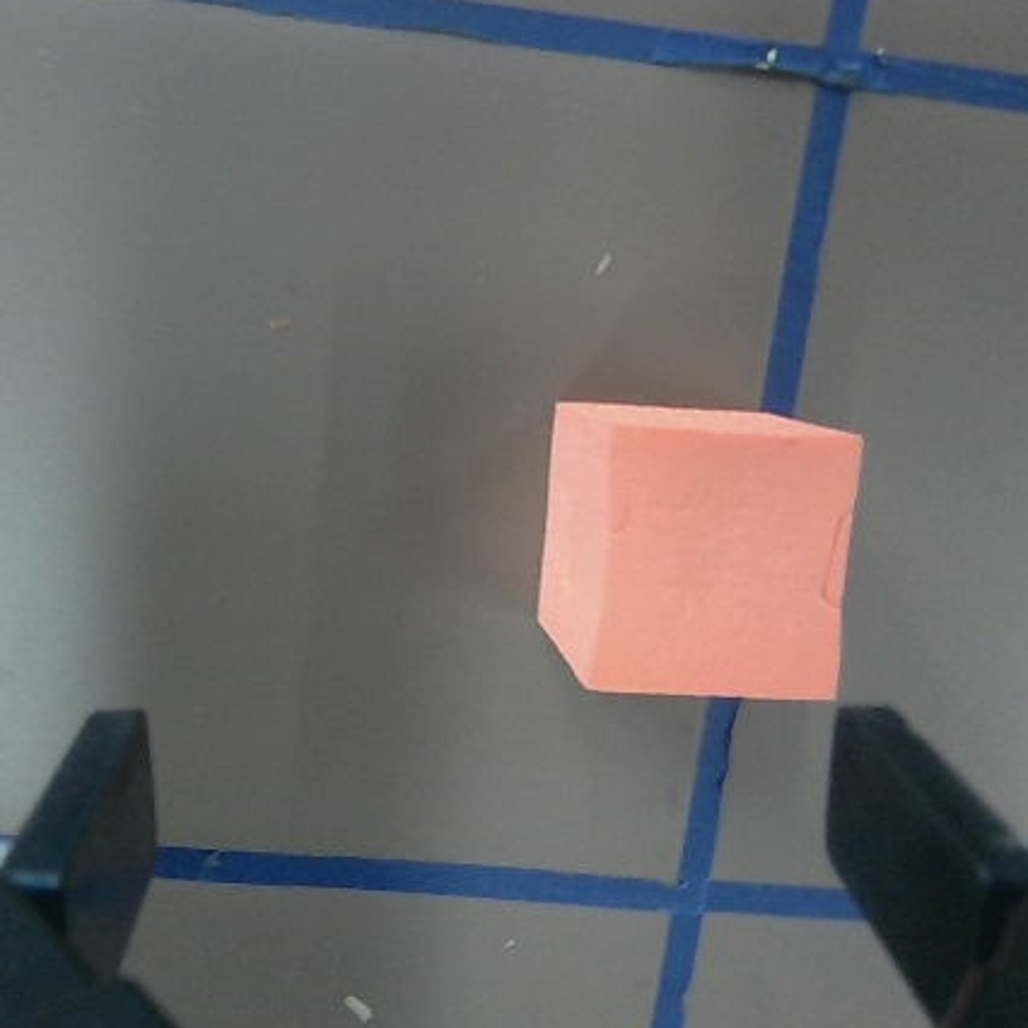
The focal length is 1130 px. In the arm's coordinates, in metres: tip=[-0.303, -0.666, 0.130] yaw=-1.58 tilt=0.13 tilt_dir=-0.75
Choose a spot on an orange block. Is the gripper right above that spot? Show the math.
Orange block: at (701, 522)
Going straight down, the gripper lands at: (410, 548)
Error right in the picture: about 0.063 m
Error up in the picture: about 0.016 m
Picture right, in the arm's axes = (cos(yaw), sin(yaw)) = (cos(-1.58), sin(-1.58)) = (-0.009, -1.000)
Picture up, in the arm's axes = (-sin(yaw), cos(yaw)) = (1.000, -0.009)
Move = error right * picture right + error up * picture up = 0.063 * (-0.009, -1.000) + 0.016 * (1.000, -0.009) = (0.015, -0.063) m
Goal = tip + move = (-0.303, -0.666) + (0.015, -0.063) = (-0.288, -0.729) m
Length of the move = sqrt(0.015^2 + (-0.063)^2) = 0.065 m
Lined up (within 0.02 m)? 0.065 >= 0.02, so no
